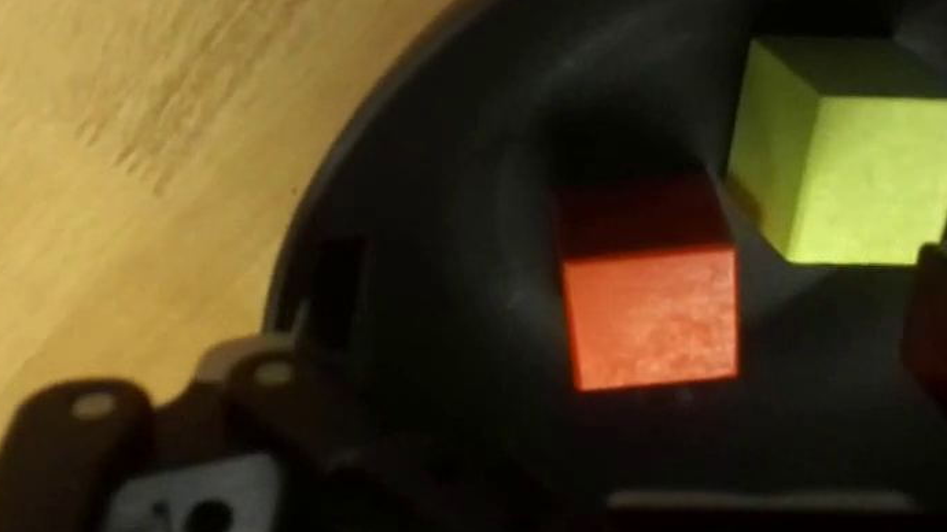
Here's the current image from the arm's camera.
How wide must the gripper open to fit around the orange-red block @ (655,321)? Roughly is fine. Around 3 cm across.
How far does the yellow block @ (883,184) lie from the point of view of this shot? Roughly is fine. I'd estimate 18 cm.
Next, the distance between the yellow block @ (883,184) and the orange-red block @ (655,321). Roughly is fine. That's roughly 5 cm.
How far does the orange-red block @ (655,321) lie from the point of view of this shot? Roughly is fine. Close to 19 cm.
